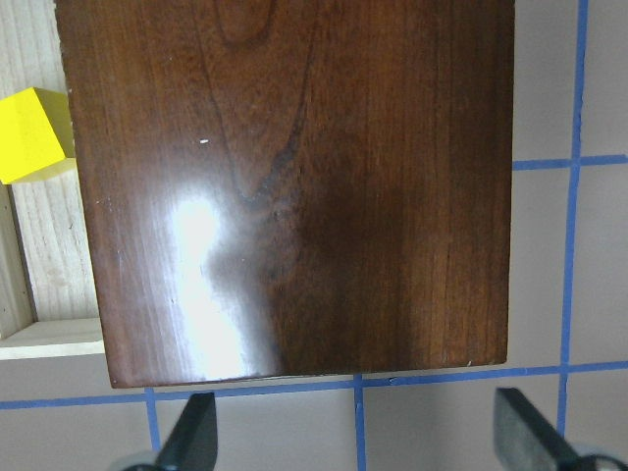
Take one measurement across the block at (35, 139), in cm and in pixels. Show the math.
Real span ≈ 6.3 cm
Opposite edges: (31, 87), (38, 178)
Span in the image = √((38 - 31)² + (178 - 87)²) = 91 px
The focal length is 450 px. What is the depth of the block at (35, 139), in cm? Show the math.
Distance = focal length × real span / span in the image = 450 × 6.3 / 91 = 31.2 cm
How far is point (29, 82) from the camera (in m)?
0.342
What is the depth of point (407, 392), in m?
0.527
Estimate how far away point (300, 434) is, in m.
0.535
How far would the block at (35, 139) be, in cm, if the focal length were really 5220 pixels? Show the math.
Distance = focal length × real span / span in the image = 5220 × 6.3 / 91 = 361.4 cm
